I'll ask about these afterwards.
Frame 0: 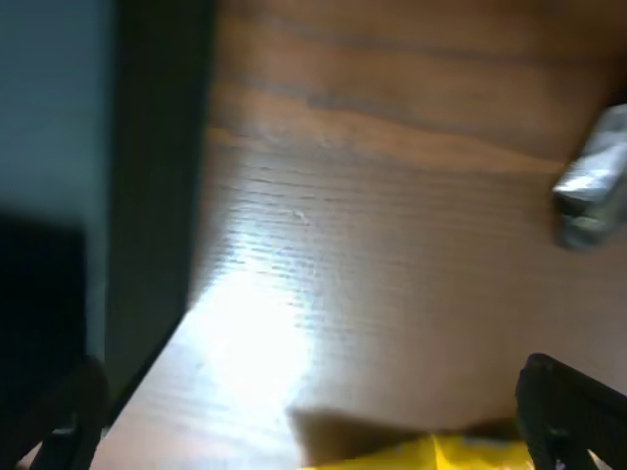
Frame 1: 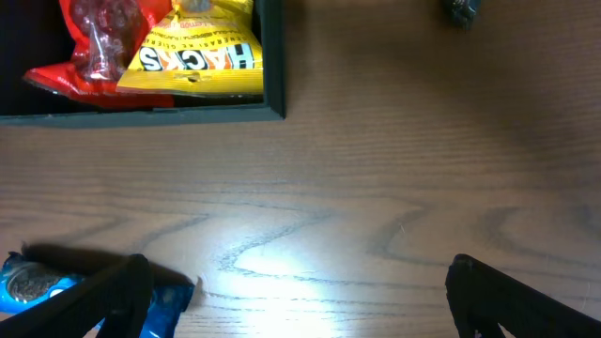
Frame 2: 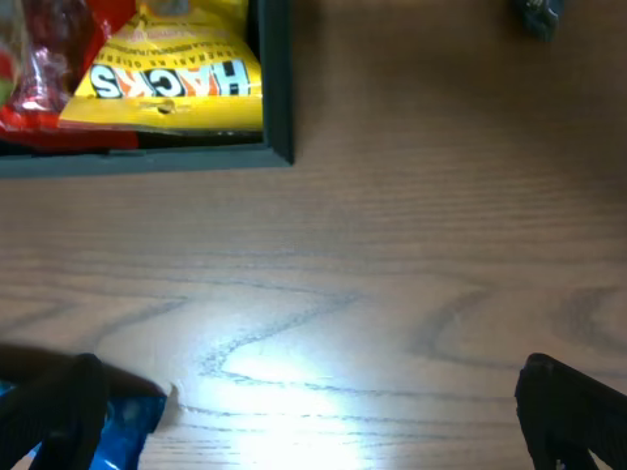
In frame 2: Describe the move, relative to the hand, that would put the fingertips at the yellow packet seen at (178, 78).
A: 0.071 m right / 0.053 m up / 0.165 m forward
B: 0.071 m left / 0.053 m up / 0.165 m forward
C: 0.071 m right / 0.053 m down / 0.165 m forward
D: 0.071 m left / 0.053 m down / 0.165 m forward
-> B
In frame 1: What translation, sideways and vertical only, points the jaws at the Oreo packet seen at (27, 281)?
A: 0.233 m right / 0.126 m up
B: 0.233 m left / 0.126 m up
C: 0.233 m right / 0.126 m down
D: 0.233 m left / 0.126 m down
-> D
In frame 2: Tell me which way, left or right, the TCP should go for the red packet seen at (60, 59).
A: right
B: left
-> B
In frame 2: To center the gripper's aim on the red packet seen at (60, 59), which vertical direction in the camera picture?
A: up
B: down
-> A
